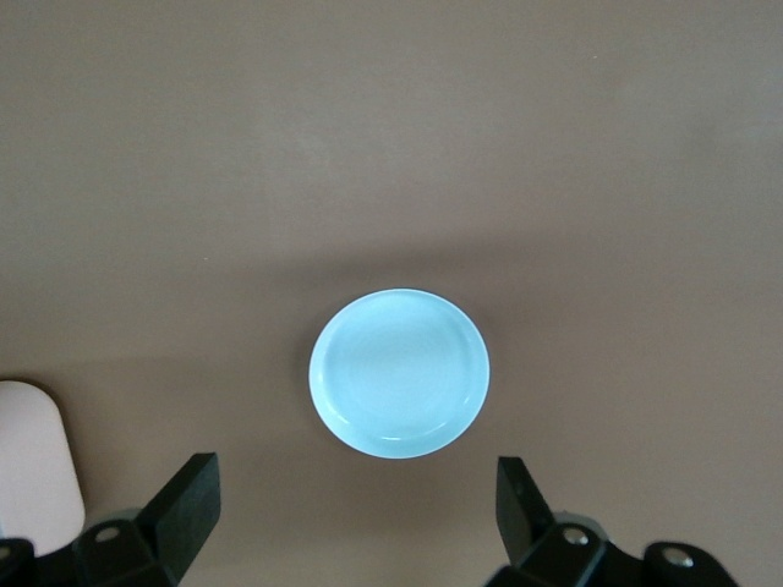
1. Which side would I find the box near column 31, row 465 on relative to my fingers, left or right?
left
2. Where along the depth axis is the box near column 31, row 465, counting from the camera (millimetres)?
420 mm
